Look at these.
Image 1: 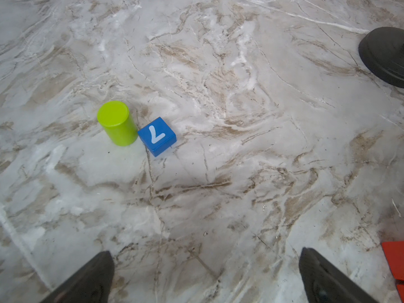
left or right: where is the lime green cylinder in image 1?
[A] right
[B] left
B
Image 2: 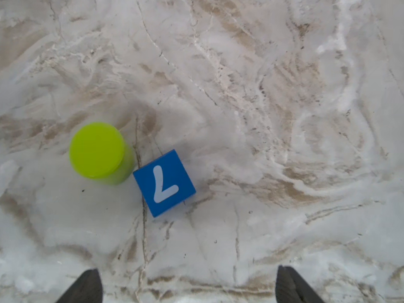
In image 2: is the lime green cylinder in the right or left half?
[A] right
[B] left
B
